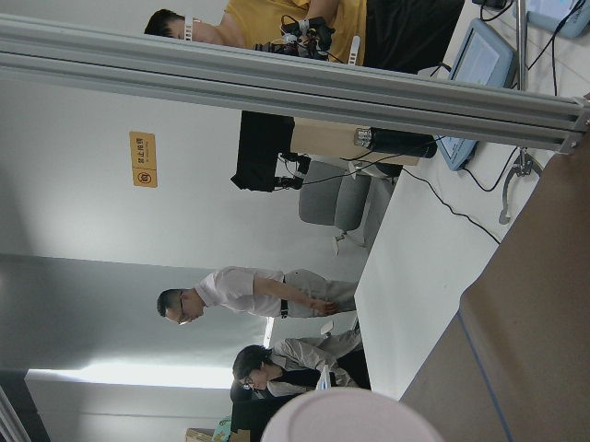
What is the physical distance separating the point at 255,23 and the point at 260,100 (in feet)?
3.548

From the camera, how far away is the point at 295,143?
4.082 ft

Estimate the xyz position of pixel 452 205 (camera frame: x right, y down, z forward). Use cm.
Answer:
(39.2, -3.5, 107.0)

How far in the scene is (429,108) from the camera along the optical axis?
0.500 meters

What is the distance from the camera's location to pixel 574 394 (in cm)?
52.1

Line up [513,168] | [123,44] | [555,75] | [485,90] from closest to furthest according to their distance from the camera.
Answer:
[123,44]
[485,90]
[555,75]
[513,168]

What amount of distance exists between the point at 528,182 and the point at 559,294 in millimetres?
298

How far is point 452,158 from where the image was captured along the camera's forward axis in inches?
40.58

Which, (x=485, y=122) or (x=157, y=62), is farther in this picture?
(x=485, y=122)

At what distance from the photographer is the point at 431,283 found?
113.8cm

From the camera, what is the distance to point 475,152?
98.5 cm

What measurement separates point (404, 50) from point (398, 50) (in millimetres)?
19

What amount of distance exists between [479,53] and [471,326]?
59.9 centimetres

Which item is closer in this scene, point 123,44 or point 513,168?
point 123,44

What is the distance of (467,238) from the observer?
98.3 cm

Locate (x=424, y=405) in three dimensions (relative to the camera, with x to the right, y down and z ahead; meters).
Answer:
(0.272, 0.394, 0.901)

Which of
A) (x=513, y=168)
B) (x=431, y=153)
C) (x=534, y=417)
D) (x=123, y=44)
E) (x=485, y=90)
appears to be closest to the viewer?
(x=123, y=44)

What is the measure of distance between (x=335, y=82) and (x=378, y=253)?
116.5 cm

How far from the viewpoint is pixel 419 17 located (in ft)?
4.655

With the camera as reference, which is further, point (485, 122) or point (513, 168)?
point (513, 168)

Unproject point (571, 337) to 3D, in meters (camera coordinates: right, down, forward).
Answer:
(0.347, 0.149, 0.536)

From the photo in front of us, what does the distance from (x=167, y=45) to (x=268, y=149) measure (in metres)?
0.812

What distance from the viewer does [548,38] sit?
76.3cm
